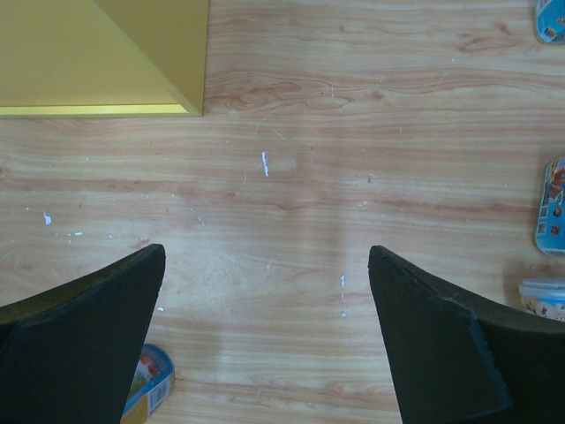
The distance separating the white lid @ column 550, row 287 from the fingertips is 0.26 m.
